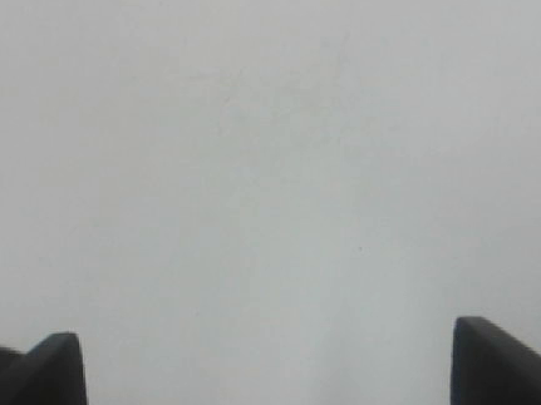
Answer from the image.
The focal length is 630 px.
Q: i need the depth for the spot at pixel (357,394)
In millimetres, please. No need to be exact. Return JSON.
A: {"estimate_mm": 320}
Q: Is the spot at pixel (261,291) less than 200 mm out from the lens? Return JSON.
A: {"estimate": false}
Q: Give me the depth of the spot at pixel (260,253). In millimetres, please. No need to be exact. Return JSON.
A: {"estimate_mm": 348}
